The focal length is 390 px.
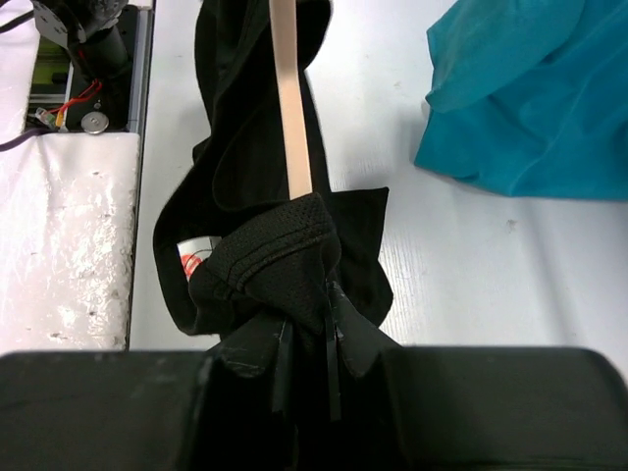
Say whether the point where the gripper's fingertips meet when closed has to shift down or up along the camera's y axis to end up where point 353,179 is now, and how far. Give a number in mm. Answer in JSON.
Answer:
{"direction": "up", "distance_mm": 88}

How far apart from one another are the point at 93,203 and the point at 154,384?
450 mm

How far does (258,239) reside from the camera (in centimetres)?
11.0

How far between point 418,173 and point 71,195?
0.41 meters

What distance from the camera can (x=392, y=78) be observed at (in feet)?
1.75

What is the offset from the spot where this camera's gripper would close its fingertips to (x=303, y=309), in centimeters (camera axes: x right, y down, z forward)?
(-0.2, 0.0, -4.3)

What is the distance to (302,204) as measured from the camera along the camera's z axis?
4.45 inches

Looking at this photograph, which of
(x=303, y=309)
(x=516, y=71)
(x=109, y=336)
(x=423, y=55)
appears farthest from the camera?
(x=423, y=55)

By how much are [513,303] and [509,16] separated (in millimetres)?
311

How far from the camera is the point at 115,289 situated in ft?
1.29

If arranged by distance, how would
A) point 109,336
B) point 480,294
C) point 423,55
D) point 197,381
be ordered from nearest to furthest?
point 197,381 → point 109,336 → point 480,294 → point 423,55

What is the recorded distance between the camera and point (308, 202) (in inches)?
4.48

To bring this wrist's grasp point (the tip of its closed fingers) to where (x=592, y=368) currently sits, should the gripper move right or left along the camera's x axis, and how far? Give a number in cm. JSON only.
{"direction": "right", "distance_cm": 2.4}

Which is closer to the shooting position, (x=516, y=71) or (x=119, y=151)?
(x=516, y=71)

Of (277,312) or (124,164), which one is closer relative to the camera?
(277,312)

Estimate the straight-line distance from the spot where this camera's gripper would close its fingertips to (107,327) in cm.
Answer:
31.3

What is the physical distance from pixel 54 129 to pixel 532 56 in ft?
1.62

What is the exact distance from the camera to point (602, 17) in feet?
0.94

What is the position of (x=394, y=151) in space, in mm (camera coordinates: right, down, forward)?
(108, -105, 493)

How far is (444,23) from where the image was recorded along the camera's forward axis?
1.060 feet

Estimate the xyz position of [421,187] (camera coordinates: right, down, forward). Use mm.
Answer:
(137, -57, 479)

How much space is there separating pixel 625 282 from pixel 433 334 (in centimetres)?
26.3

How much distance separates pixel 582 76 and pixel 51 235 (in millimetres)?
613

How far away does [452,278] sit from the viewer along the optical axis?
44.3 centimetres

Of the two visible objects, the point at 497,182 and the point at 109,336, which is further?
the point at 497,182

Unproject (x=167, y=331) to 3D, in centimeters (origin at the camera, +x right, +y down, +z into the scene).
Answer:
(-14.3, 9.7, 38.6)

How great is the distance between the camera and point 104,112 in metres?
0.46
